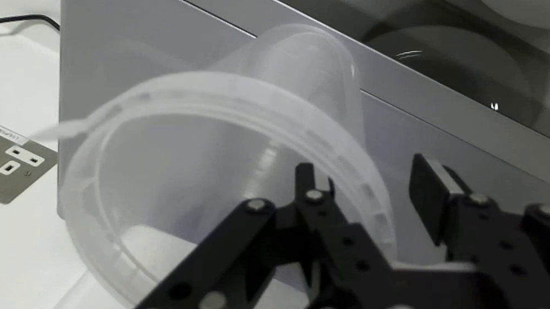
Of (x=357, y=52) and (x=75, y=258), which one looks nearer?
(x=357, y=52)

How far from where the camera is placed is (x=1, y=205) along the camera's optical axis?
396mm

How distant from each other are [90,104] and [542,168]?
0.985 ft

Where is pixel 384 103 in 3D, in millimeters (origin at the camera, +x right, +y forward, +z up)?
(64, 219, 30)

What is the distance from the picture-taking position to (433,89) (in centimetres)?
20.8

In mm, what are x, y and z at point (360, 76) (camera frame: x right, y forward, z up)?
(49, 214, 45)

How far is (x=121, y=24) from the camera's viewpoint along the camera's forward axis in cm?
23.4

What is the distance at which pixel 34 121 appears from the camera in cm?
48.1

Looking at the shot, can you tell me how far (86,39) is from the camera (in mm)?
248

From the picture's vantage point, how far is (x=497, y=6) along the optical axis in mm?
370

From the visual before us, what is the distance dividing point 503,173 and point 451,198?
0.401 ft

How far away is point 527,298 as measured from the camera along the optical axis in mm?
76

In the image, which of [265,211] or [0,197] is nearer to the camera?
[265,211]

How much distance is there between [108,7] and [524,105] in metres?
0.268

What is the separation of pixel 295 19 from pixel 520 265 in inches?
6.42

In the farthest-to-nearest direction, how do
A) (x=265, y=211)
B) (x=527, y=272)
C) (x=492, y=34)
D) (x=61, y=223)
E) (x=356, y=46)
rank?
(x=61, y=223)
(x=492, y=34)
(x=356, y=46)
(x=265, y=211)
(x=527, y=272)

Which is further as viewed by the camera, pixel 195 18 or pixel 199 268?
pixel 195 18

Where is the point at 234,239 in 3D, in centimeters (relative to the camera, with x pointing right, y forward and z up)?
(-1.1, 10.7, -2.4)

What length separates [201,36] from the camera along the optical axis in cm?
22.5

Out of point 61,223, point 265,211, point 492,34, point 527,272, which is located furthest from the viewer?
point 61,223

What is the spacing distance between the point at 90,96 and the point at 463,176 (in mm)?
259

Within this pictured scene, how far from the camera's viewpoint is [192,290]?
8.9 centimetres

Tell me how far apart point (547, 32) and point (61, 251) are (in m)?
0.543
